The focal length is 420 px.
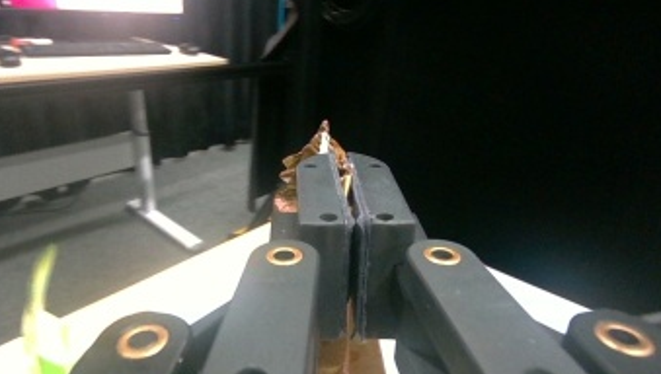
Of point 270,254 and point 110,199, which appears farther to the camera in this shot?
point 110,199

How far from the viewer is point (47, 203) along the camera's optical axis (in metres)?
1.902

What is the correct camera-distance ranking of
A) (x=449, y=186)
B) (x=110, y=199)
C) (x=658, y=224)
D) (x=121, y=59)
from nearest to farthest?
(x=658, y=224), (x=449, y=186), (x=121, y=59), (x=110, y=199)

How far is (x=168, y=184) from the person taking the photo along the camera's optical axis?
219.3 cm

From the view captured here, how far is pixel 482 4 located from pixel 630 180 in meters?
0.455

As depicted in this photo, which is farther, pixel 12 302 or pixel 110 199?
pixel 110 199

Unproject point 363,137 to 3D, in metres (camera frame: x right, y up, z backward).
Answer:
(0.095, 0.144, -1.251)

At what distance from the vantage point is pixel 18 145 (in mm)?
1711

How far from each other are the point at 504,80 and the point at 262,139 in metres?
0.857

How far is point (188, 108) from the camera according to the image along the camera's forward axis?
2.321m

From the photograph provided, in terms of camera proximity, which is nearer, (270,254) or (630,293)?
(270,254)

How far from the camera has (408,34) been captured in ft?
3.497

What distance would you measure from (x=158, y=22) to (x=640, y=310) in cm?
190.6

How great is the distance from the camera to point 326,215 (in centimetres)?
8.6

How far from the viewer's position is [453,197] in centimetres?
105.1

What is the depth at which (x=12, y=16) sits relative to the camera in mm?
1293

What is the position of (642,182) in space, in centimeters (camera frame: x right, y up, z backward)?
(55.6, 0.8, -77.6)

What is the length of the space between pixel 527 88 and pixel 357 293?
0.920m

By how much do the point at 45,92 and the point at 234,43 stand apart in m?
1.382

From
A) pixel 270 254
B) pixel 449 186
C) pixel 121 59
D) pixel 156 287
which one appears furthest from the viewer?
pixel 121 59

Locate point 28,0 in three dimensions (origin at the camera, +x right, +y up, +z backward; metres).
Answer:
(-0.946, 0.583, -1.296)

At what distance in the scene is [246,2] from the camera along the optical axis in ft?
7.169

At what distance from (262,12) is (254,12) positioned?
50 mm
